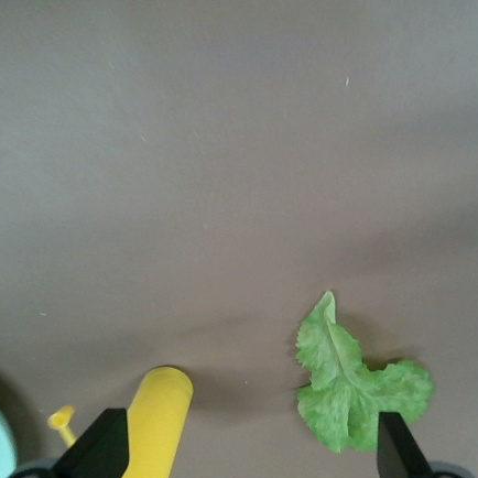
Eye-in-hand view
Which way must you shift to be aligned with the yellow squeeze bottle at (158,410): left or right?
left
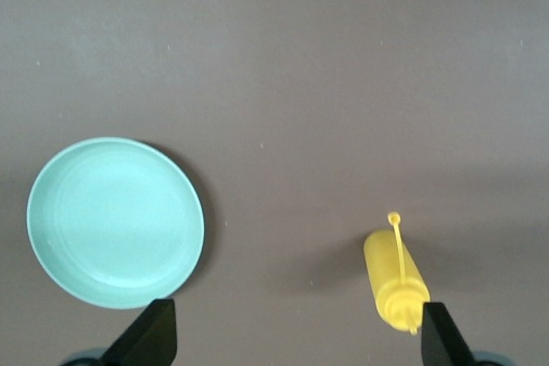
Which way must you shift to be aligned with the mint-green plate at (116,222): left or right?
left
